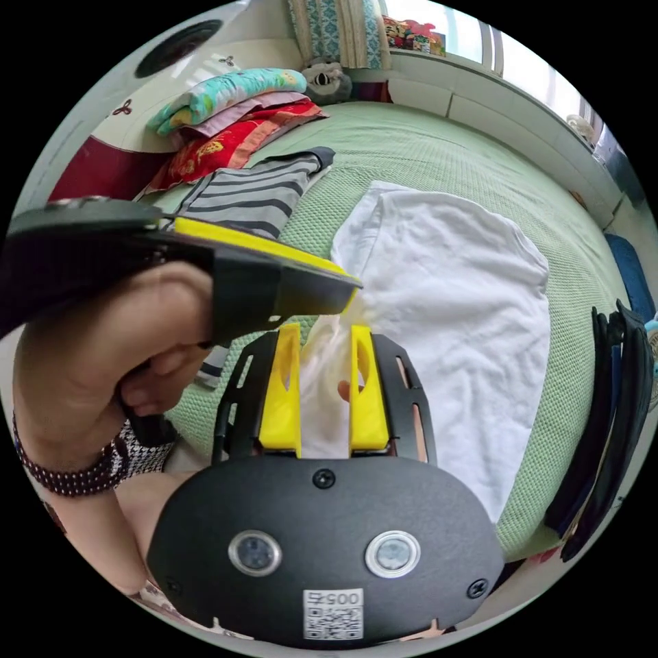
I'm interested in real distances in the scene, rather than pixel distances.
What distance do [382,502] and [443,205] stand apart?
28.8 cm

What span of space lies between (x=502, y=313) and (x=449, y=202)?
156 mm

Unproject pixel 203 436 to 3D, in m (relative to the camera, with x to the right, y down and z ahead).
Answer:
(-0.163, 0.131, 0.191)

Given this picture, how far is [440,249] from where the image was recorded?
0.20m

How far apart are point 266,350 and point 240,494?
68mm

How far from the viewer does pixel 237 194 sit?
23.5 centimetres

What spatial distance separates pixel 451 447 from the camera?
0.493 ft

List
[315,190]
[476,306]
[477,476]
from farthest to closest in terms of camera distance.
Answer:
[315,190] → [476,306] → [477,476]

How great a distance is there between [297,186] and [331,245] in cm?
10.3

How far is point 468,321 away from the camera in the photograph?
7.35 inches

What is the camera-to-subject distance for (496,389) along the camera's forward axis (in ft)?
0.53

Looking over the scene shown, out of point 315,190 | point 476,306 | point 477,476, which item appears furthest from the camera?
point 315,190

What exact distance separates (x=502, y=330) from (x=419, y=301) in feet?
0.39

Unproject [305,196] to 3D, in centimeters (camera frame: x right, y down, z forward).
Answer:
(-4.1, -22.0, 26.2)

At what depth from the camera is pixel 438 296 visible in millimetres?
197

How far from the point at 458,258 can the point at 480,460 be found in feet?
0.79

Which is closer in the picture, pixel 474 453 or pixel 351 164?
pixel 474 453

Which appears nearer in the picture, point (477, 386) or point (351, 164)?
point (477, 386)

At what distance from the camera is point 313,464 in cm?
4.8

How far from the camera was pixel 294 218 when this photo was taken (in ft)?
0.81

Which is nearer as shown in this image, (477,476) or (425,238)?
(477,476)

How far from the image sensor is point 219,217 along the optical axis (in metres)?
0.22

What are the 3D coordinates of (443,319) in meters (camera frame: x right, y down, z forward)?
(0.124, -0.015, 0.191)
